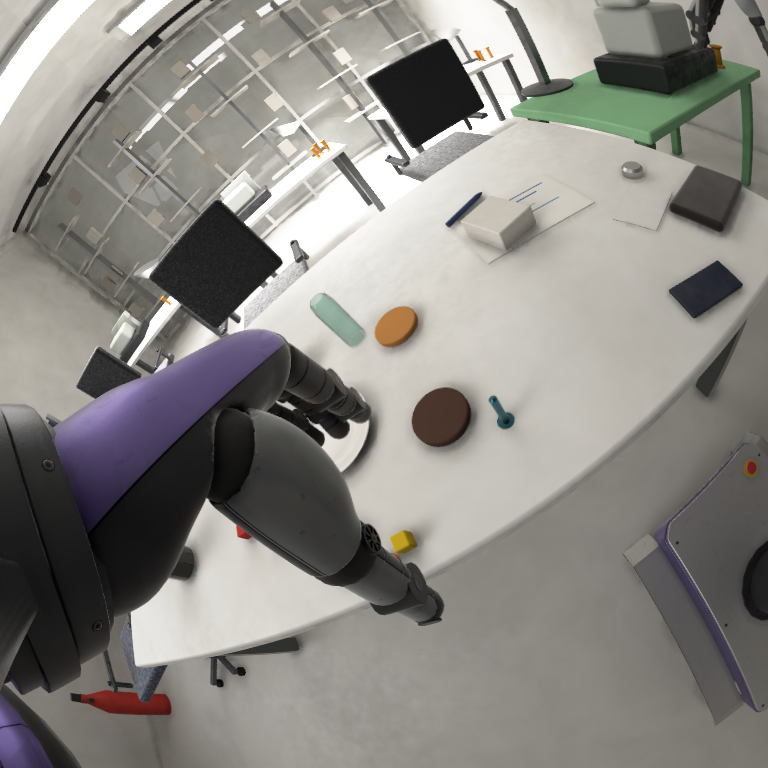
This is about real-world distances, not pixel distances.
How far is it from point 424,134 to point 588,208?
41.88 inches

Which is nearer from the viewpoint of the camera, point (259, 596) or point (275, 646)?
point (259, 596)

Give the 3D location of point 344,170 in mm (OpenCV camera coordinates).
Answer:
(-354, -1914, 2638)

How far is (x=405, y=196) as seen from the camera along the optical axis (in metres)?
1.03

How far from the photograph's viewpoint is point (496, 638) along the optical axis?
865 millimetres

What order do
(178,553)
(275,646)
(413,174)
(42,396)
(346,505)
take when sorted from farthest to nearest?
(42,396), (413,174), (275,646), (346,505), (178,553)

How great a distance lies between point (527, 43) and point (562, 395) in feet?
5.04

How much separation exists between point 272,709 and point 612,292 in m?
2.04

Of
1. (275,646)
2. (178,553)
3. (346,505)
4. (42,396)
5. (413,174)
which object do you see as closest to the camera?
(178,553)

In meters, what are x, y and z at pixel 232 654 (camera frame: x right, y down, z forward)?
(-0.577, 1.030, 0.922)

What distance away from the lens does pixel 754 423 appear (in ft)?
2.18

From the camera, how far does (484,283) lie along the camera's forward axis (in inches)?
25.33

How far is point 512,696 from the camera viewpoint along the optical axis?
71.7cm

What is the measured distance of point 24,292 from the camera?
245.3 cm

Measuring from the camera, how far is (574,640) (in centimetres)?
73.0

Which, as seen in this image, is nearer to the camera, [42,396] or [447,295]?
[447,295]

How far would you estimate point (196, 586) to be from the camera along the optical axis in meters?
0.67

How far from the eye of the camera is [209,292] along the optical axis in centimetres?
131.3

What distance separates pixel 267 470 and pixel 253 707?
6.540 ft

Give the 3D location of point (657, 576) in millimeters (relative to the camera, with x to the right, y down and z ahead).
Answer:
(719, 506, 590)

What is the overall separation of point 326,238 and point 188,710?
160.26 inches

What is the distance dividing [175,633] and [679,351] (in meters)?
1.26
